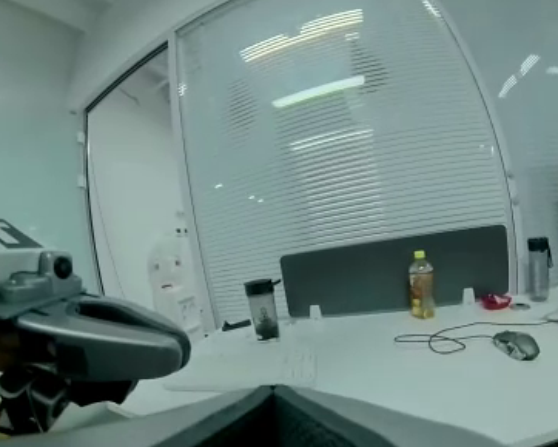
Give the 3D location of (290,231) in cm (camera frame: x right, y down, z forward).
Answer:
(4.4, 3.1, 89.2)

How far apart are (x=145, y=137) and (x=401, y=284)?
2.762 meters

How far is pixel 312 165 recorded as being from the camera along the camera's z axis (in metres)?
0.882

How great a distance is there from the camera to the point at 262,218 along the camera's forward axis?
3.056 ft

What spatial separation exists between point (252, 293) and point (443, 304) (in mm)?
653

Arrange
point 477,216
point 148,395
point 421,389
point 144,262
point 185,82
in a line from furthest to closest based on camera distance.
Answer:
point 144,262 → point 185,82 → point 477,216 → point 148,395 → point 421,389

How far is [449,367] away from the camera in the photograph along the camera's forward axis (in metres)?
0.346

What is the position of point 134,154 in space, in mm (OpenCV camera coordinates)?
(-1473, -762, 2199)

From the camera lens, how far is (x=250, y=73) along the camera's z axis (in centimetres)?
99.4

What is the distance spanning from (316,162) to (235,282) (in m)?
0.588

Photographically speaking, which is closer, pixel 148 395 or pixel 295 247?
pixel 148 395

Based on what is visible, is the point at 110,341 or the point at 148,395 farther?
the point at 148,395

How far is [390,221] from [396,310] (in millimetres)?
313

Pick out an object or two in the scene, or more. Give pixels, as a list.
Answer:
- mouse (517,344)

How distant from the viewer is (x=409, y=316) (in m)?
0.654

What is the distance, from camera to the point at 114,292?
1660 mm

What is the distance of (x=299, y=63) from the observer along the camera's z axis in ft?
3.029

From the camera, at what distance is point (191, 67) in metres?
1.113
